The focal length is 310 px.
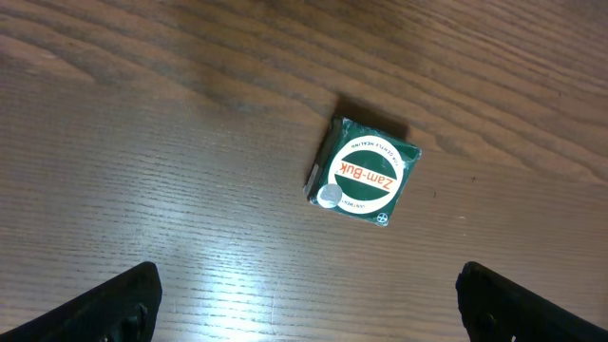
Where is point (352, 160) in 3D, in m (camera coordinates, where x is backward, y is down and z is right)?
(-0.207, -0.008, 0.031)

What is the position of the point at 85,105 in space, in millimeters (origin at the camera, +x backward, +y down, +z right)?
(-187, -40, -135)

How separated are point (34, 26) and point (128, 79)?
53 millimetres

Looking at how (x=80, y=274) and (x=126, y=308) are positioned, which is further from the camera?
(x=80, y=274)

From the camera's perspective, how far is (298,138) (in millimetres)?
222

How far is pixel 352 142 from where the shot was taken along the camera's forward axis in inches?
8.03

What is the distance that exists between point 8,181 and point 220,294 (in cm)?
15.5

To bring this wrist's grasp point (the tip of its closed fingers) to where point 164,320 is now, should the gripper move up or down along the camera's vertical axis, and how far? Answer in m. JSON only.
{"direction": "down", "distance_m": 0.079}

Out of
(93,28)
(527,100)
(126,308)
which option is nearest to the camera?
(126,308)

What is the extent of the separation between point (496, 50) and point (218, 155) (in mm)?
228

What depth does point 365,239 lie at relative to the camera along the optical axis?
25.4cm

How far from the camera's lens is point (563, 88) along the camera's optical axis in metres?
0.265

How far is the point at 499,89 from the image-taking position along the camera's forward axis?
250mm

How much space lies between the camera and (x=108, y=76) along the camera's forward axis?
0.186 m

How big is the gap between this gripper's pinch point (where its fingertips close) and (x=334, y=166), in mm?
117

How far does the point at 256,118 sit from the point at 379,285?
0.581 ft

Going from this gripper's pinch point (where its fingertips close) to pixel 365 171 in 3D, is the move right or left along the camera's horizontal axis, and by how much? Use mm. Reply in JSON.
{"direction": "right", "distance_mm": 41}

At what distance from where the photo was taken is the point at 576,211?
0.994ft

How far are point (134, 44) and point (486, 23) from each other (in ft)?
0.820

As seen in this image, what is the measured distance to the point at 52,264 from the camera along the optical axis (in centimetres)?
20.3

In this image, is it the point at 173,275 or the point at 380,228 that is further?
the point at 380,228

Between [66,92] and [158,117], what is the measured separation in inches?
2.04

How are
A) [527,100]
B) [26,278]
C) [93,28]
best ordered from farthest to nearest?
1. [527,100]
2. [26,278]
3. [93,28]

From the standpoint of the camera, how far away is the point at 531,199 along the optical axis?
28.6 centimetres

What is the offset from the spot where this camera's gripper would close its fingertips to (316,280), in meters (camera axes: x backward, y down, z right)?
(-0.158, 0.056, 0.009)

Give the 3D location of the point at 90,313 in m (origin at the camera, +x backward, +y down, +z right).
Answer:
(-0.069, 0.032, -0.049)
